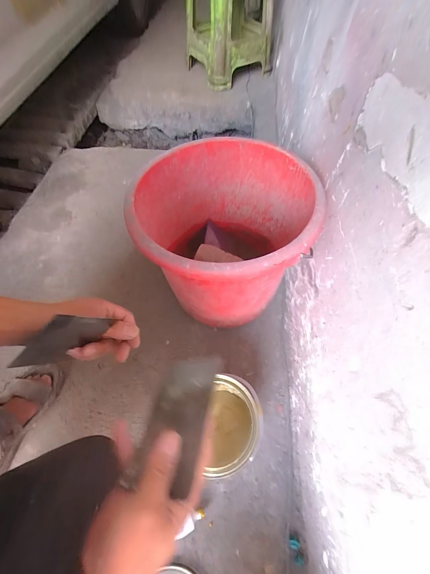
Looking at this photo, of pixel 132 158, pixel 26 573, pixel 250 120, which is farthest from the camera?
pixel 250 120

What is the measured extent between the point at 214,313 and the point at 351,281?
11.89 inches

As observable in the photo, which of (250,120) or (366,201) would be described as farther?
(250,120)

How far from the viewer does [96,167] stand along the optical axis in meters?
1.077

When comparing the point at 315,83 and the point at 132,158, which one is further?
the point at 132,158

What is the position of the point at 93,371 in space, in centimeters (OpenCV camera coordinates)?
(-30.9, 21.6, 65.3)

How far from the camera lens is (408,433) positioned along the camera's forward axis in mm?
257

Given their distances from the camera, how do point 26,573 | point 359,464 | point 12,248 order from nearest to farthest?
point 26,573
point 359,464
point 12,248

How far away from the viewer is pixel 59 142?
1.198 metres

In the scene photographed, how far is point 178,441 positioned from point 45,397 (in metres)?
0.506

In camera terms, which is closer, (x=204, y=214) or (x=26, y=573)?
(x=26, y=573)

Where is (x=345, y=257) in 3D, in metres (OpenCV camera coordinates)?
(0.211, -0.047, 0.414)

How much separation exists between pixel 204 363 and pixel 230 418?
0.354 m

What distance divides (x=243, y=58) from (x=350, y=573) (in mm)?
1879

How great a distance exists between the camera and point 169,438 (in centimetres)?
23.7

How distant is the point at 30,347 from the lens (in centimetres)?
30.4

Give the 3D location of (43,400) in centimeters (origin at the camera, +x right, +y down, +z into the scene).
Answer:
(-38.9, 25.6, 58.1)

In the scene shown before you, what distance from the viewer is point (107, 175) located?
1.045 metres

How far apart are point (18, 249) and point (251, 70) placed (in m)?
1.698

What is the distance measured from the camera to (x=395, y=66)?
0.343m

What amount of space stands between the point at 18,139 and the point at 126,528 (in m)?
1.534

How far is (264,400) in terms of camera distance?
60.4 centimetres

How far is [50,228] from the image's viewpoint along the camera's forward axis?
3.024 ft
